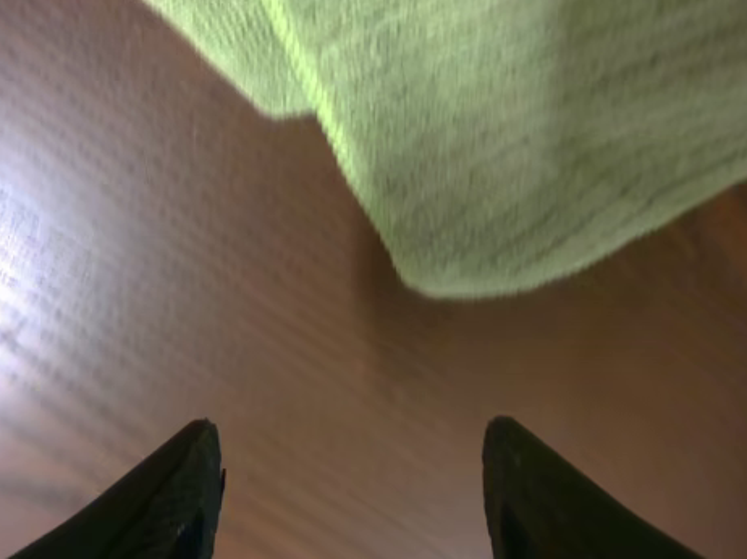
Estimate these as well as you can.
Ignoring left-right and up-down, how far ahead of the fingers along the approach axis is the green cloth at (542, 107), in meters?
~0.080 m
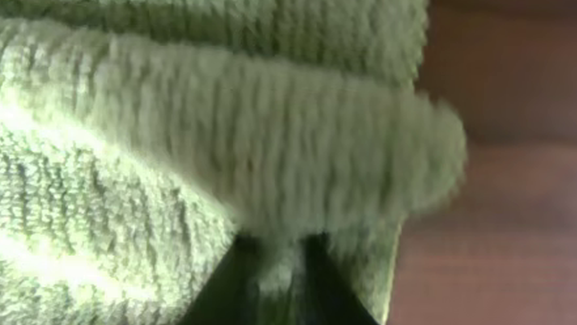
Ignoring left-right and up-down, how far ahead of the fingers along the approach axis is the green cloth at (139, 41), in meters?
~0.008 m
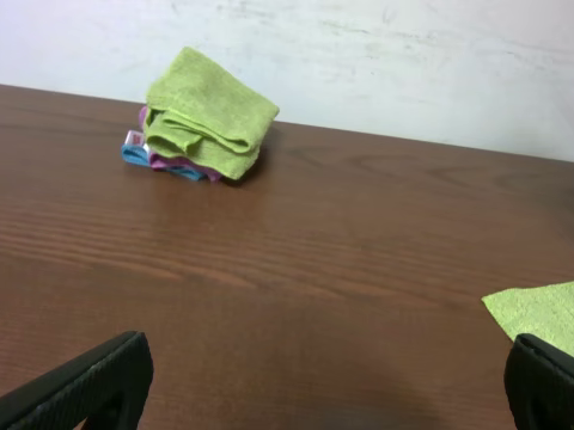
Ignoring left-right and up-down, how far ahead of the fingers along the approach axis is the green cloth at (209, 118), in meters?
~0.337 m
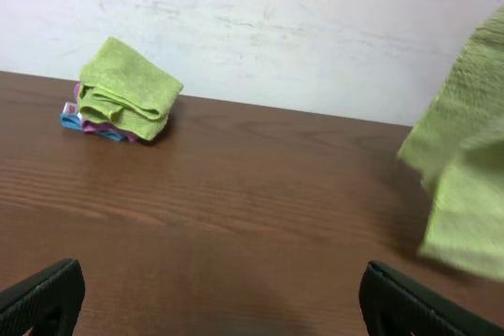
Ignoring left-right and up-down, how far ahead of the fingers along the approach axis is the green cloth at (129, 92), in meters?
~0.338 m
